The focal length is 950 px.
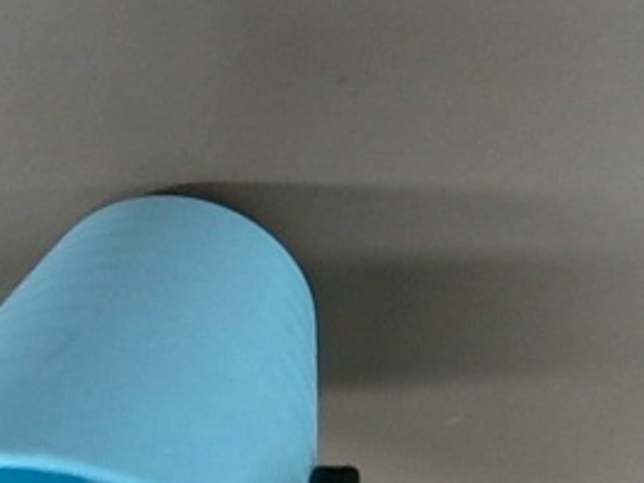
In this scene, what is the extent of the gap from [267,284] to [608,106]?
0.071m

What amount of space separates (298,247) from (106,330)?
0.186ft

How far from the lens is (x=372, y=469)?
8.87 inches

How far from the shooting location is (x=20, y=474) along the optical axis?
0.635ft

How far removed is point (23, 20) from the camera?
0.581 ft

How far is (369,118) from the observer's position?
6.99 inches

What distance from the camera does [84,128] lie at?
0.187 meters

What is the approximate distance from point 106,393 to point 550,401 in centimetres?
10.9

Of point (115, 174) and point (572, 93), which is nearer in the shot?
point (572, 93)

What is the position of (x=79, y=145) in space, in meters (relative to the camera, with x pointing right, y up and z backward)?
(-0.048, 0.019, -0.190)

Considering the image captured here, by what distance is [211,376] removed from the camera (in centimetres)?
14.7

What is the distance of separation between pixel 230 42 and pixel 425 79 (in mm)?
37

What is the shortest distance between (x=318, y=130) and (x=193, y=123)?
24 millimetres

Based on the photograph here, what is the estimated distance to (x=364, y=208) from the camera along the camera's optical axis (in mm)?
188

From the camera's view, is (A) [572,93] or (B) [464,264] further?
(B) [464,264]

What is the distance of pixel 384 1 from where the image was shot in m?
0.165

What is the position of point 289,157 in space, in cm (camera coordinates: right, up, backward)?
(-0.6, 1.7, -18.4)

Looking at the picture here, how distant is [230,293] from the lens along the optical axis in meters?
0.168

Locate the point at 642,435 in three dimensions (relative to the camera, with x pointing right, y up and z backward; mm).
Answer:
(71, -43, -209)

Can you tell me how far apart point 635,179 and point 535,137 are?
21mm
